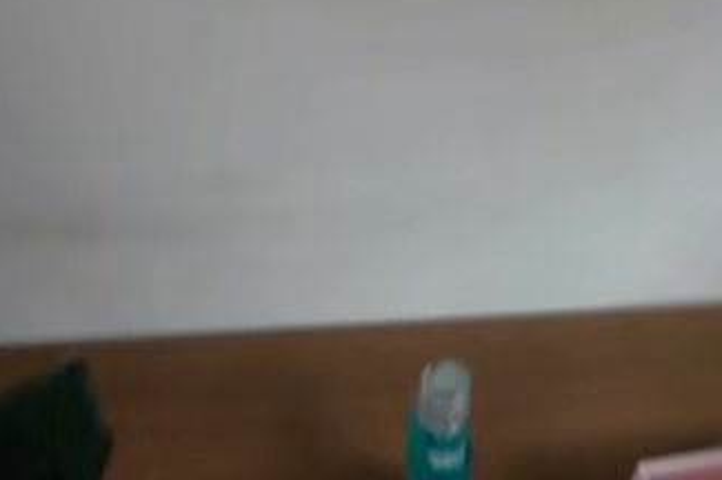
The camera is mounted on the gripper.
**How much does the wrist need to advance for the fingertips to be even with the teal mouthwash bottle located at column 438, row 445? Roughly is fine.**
The approach depth from the fingertips to the teal mouthwash bottle located at column 438, row 445 is about 24 centimeters.

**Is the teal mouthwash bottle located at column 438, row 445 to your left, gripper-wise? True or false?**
true

